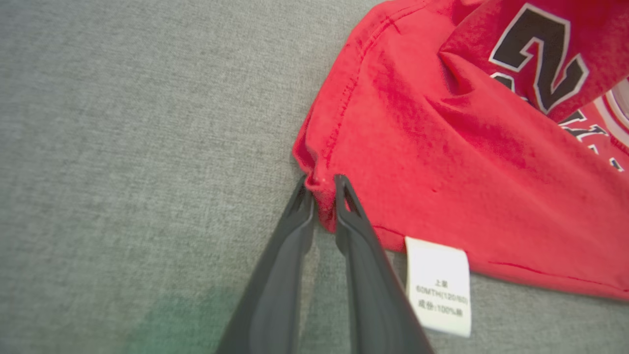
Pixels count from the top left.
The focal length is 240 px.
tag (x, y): <439, 285>
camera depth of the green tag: no green tag in this image
